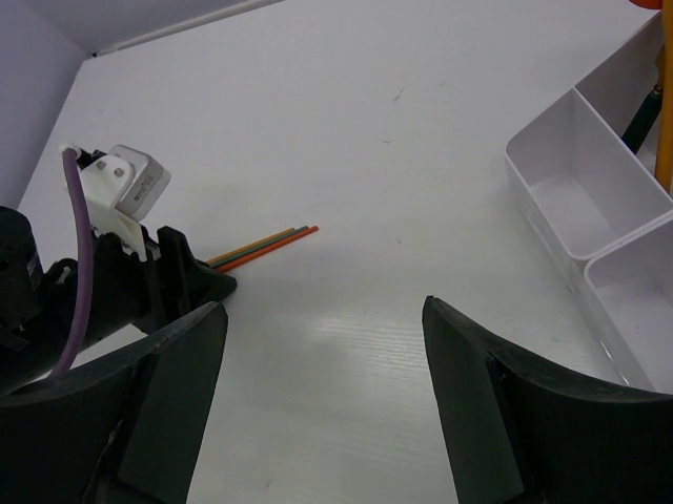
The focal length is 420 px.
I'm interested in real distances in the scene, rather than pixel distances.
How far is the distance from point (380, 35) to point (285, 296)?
303mm

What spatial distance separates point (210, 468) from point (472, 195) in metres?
0.323

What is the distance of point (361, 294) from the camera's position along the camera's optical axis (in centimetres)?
35.4

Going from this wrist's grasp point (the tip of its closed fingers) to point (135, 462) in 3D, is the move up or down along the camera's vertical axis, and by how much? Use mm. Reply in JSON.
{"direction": "down", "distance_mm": 23}

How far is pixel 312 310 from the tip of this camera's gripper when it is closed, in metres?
0.222

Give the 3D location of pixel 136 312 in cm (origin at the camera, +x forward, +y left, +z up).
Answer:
(31.0, 15.2, -4.3)

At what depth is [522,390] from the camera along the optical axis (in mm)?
71

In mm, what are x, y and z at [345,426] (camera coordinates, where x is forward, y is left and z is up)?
(321, -5, -133)

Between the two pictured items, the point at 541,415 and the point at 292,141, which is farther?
the point at 292,141

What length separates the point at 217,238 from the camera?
1.475 ft

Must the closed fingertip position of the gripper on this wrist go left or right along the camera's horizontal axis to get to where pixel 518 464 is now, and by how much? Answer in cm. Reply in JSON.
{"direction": "right", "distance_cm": 3.6}

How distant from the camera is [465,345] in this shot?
0.327 ft

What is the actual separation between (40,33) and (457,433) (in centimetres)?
94.0

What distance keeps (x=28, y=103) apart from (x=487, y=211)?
793 millimetres

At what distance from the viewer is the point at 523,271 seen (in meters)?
0.304

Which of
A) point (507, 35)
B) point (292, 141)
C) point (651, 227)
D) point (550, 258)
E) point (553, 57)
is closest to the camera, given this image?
point (651, 227)

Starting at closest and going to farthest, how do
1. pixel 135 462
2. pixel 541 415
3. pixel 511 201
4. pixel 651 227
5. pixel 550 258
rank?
pixel 541 415 < pixel 135 462 < pixel 651 227 < pixel 550 258 < pixel 511 201

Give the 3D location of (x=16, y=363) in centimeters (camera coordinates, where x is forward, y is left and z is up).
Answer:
(24.4, 19.2, -6.5)

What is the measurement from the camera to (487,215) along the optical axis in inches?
12.98

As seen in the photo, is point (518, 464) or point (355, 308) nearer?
point (518, 464)

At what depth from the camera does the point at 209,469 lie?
35.8 centimetres

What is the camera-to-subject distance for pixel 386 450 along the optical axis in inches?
11.88

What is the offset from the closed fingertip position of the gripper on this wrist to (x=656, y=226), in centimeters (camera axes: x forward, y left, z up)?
(5.0, -15.9, 3.3)

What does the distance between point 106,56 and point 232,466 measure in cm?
73.0

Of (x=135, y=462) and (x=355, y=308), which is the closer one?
(x=135, y=462)

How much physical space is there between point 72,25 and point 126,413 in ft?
2.968

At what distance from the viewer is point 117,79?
680 millimetres
